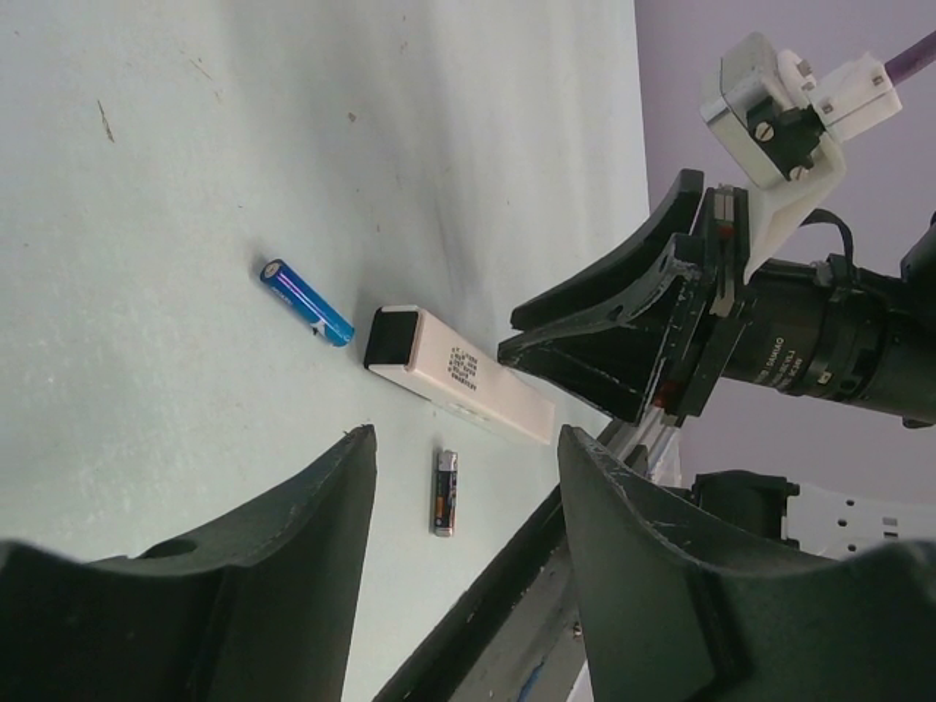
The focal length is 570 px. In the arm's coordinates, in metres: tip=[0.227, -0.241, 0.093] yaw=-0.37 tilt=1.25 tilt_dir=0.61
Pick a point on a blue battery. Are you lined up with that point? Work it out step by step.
Blue battery: at (278, 277)
Where the gripper would land if it went straight down: (242, 413)
Error right in the picture ≈ 0.009 m
Error up in the picture ≈ 0.049 m
Picture right, in the arm's axes = (cos(yaw), sin(yaw)) = (cos(-0.37), sin(-0.37)) = (0.932, -0.362)
Picture up, in the arm's axes = (-sin(yaw), cos(yaw)) = (0.362, 0.932)
Move = error right * picture right + error up * picture up = 0.009 * (0.932, -0.362) + 0.049 * (0.362, 0.932) = (0.026, 0.042) m
Goal = tip + move = (0.227, -0.241) + (0.026, 0.042) = (0.253, -0.199) m
Distance to move = sqrt(0.026^2 + 0.042^2) = 0.049 m
Lined up (within 0.02 m)? 0.049 >= 0.02, so no
